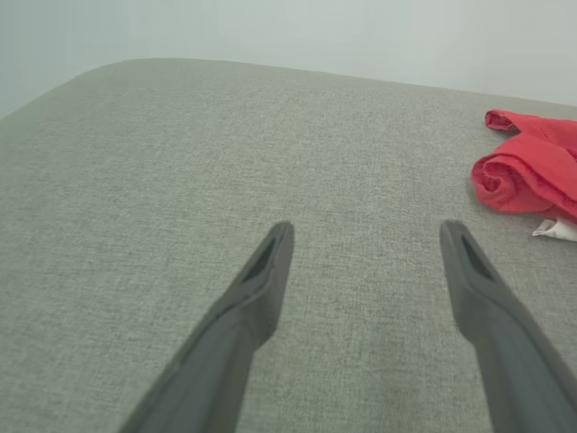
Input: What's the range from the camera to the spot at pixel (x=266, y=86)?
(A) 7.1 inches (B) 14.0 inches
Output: B
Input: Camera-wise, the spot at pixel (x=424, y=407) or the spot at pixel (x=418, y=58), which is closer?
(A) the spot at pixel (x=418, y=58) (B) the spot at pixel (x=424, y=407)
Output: B
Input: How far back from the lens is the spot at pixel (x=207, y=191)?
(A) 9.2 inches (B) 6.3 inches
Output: A
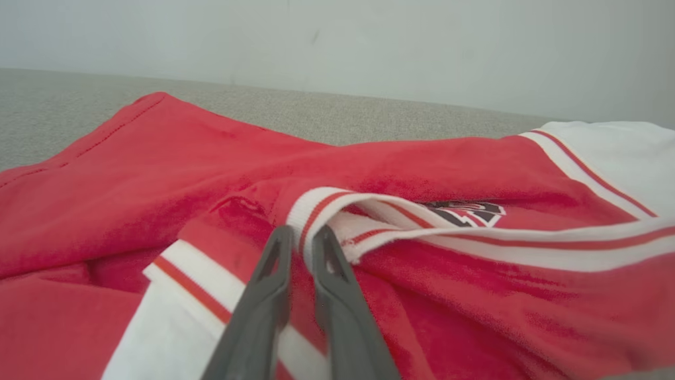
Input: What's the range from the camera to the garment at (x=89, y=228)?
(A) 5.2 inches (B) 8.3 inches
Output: A
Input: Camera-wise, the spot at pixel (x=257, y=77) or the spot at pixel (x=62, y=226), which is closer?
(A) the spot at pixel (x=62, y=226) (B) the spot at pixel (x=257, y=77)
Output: A
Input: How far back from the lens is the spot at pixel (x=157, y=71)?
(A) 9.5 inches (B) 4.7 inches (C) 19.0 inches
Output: C
